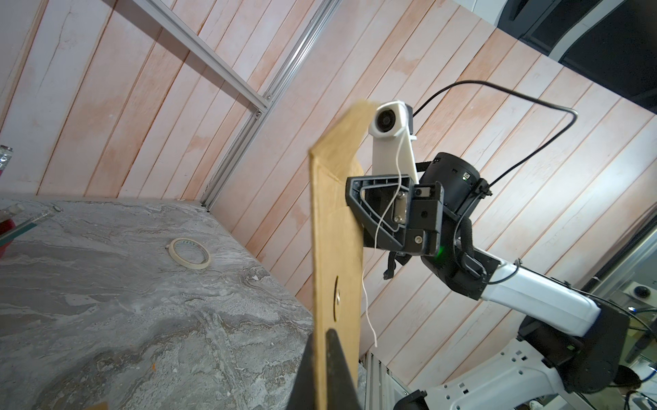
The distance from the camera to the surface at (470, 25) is 64.4 cm.
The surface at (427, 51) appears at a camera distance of 67.0 cm.
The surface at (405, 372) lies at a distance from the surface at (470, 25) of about 96.6 cm.
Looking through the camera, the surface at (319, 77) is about 73.6 cm away.
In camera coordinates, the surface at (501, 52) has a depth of 63.0 cm.
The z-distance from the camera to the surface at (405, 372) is 70.2 cm.
